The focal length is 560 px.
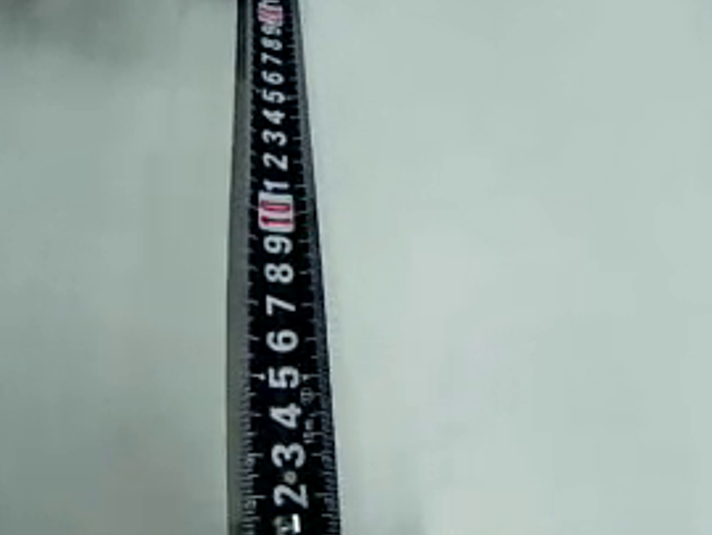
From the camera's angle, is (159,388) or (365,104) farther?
(365,104)

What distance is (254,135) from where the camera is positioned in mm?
173

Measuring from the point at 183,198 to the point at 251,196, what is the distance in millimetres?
27

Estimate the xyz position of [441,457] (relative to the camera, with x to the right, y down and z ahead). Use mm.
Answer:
(24, 51, 145)

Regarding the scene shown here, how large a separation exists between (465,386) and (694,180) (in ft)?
0.478

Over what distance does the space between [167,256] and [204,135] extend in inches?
1.92

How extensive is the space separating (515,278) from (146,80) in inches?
5.99

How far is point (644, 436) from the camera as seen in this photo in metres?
0.154

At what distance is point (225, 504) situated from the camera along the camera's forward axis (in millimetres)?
132

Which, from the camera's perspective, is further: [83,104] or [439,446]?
[83,104]

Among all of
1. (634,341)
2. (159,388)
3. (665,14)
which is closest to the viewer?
(159,388)

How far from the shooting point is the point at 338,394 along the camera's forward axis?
0.150 meters

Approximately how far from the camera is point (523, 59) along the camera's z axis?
22.6 centimetres

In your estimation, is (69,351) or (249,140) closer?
(69,351)

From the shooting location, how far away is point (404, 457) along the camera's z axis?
0.471ft

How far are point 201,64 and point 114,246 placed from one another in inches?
3.34

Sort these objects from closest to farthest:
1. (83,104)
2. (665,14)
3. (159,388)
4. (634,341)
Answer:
(159,388) → (634,341) → (83,104) → (665,14)

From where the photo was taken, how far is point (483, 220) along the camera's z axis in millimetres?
182

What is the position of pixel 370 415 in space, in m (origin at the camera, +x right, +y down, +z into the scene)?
(0.004, 0.040, 0.148)

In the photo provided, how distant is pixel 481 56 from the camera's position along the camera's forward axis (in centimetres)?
22.2

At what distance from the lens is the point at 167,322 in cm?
15.3

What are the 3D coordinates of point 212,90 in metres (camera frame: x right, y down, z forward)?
(-0.052, -0.066, 0.196)

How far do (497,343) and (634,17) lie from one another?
0.222 metres
